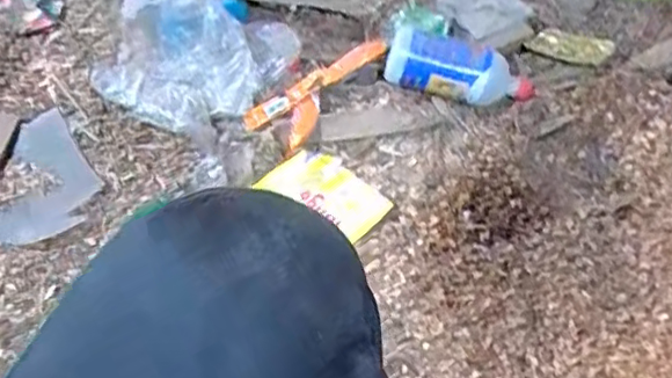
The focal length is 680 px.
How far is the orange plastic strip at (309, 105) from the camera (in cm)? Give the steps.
Edge pixels: (387, 44), (285, 147)
Real size: about 18.7 cm
Size in pixels = sqrt((387 - 285)^2 + (147 - 44)^2) = 145 px
Depth = focal length * real size / size in pixels = 680 * 18.7 / 145 = 87.7 cm
